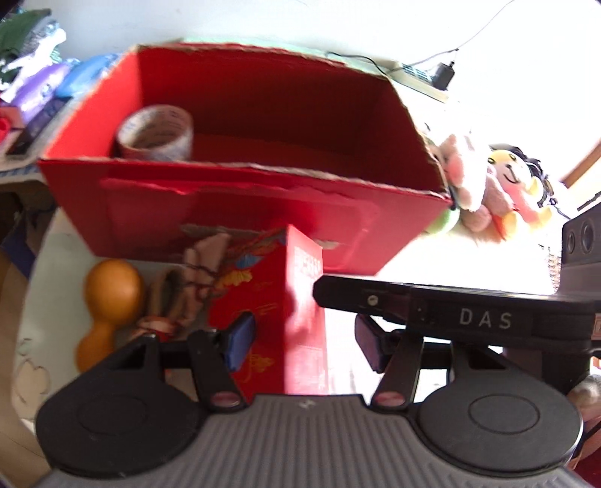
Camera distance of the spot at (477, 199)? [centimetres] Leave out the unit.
29.9
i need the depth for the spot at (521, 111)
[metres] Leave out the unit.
0.707
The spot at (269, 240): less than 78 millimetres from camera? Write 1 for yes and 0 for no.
0
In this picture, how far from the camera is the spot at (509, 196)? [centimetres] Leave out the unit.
36.9
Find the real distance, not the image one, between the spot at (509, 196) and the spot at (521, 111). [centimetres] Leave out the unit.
69.4
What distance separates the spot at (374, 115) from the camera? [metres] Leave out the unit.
0.309
